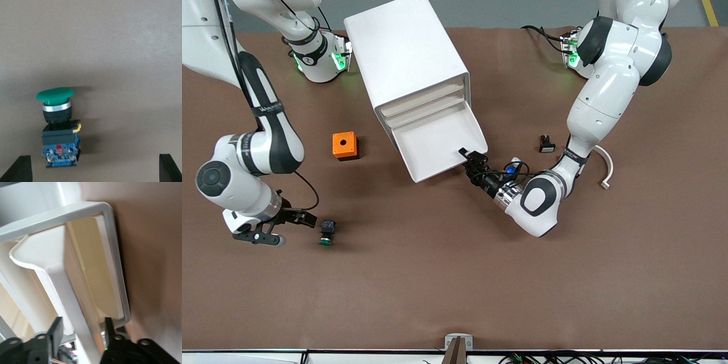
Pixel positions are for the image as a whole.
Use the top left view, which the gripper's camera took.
To aim the arm at the button near (58, 127), jog it 1.6 inches left and 0.1 inches up.
The distance between the camera and the button near (58, 127) comes out to 8.9 inches.
